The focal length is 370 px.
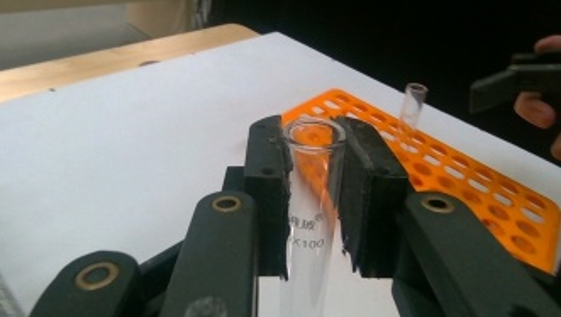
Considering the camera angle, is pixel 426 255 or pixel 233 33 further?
pixel 233 33

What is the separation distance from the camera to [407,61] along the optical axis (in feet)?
3.76

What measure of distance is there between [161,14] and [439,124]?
6.004 ft

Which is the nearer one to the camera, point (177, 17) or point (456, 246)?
point (456, 246)

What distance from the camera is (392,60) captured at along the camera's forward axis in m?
1.18

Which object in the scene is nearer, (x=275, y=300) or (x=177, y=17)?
(x=275, y=300)

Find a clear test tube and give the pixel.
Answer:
[311,194]

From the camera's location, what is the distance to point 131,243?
0.27 meters

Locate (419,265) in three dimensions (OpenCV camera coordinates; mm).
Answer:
(28, 21, 75)

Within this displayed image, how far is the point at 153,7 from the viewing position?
197.0 centimetres

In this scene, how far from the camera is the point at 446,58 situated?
1.07 metres

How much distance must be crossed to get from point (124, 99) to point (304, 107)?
0.20 metres

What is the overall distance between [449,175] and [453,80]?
854 millimetres

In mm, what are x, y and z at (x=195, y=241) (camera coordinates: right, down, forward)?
(-15, 14, 63)

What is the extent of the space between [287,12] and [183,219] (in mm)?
1290

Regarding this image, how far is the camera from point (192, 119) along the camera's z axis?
402 mm

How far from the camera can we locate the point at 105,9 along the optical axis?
7.568 ft

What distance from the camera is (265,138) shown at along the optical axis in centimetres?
9.8
